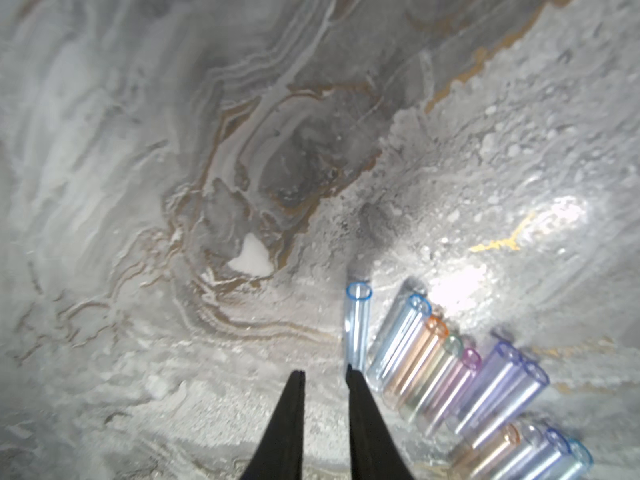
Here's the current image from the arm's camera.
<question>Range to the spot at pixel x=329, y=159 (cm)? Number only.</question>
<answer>9.4</answer>
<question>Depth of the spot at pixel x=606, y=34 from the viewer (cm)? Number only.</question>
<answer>6.4</answer>
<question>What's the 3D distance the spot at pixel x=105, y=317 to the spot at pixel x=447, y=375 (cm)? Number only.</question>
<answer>18.9</answer>
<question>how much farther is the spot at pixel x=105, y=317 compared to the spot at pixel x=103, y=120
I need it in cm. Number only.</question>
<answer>5.4</answer>
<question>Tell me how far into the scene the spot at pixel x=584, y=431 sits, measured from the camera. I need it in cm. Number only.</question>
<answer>11.4</answer>
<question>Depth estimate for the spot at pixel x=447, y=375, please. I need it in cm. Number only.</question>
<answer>11.8</answer>
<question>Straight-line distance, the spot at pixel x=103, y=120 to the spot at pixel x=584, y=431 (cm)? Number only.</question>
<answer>23.7</answer>
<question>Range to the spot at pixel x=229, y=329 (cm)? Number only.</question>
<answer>14.2</answer>
